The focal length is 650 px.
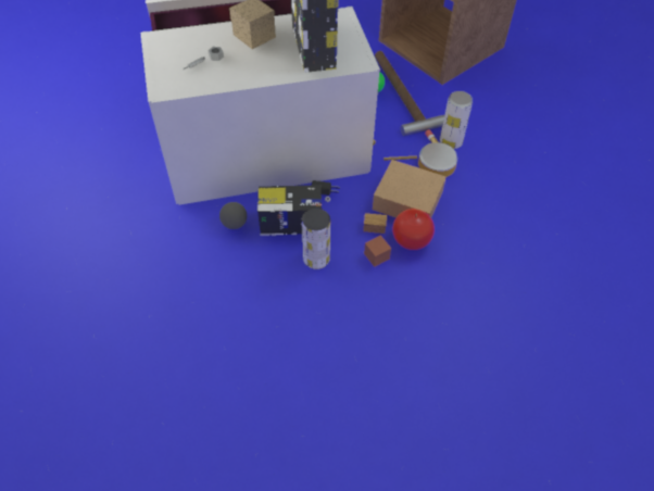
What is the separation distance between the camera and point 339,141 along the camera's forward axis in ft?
4.467

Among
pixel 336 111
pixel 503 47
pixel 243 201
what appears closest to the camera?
pixel 336 111

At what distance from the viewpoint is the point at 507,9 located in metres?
1.624

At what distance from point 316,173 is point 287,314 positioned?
34.4 cm

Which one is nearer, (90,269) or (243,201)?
(90,269)

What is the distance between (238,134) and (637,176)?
0.899 metres

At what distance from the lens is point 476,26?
1.575 metres

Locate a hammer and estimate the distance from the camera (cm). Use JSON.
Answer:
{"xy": [407, 101], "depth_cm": 157.1}

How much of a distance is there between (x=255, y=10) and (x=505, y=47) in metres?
0.798

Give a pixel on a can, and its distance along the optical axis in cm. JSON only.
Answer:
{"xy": [316, 238], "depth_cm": 121.8}

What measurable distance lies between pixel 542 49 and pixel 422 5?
0.346 meters

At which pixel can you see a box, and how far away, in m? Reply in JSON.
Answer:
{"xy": [407, 190], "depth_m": 1.365}

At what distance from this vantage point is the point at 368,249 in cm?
129.4

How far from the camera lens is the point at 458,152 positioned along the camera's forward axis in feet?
4.930

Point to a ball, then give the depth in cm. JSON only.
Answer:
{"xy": [233, 215], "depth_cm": 132.0}

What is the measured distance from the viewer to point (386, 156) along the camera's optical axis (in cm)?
149.2

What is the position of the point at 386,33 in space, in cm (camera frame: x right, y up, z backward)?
(15.8, 56.7, -173.1)

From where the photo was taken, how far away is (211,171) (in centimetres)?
134.3

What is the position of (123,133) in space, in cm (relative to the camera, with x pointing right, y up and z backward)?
(-47.4, 26.2, -152.9)

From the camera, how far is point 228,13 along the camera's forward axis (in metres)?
1.431
